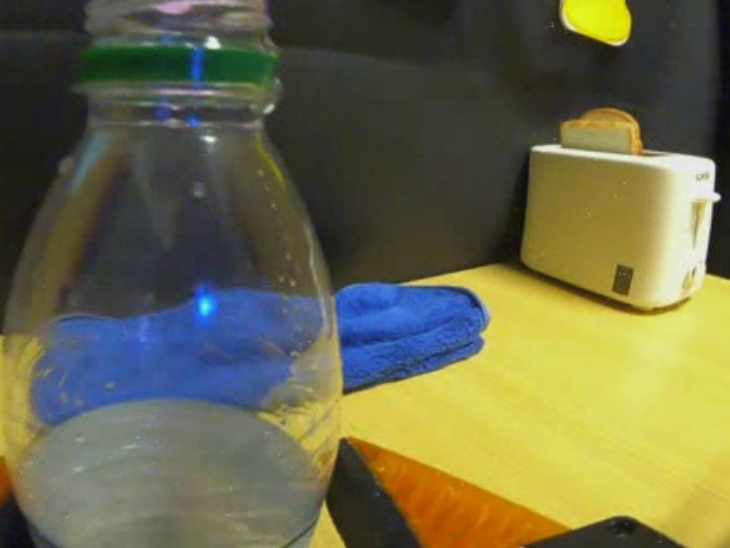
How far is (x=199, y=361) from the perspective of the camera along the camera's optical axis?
3.52 inches

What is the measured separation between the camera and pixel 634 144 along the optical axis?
0.526 metres

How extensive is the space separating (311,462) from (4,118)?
12.29 inches

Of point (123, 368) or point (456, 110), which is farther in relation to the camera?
point (456, 110)

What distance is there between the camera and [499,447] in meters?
0.312

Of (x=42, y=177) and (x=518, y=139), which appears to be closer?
(x=42, y=177)

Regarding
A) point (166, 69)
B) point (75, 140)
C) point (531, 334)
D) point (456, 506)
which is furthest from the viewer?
point (531, 334)

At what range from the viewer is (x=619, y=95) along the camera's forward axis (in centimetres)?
66.9

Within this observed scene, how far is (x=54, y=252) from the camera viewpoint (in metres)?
0.083

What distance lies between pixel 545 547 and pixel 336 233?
0.410 meters

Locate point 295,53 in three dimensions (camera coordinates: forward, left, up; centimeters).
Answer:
(37.1, 4.4, 18.6)

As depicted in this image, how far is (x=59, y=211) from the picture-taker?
0.274 feet

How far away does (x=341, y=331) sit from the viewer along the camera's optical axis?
1.261 ft

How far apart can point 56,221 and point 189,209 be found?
0.025 metres

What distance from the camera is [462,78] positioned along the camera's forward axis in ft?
1.590

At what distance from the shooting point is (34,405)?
0.085m

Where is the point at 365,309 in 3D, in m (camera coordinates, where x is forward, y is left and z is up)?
(0.431, -0.001, -0.032)

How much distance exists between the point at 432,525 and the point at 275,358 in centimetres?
6.0

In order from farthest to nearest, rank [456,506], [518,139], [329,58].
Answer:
[518,139]
[329,58]
[456,506]

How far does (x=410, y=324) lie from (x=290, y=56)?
245 millimetres

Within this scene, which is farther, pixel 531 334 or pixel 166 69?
pixel 531 334

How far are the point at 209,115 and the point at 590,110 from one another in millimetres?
680

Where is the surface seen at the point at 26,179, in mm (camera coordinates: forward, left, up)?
(302, 223, 69)
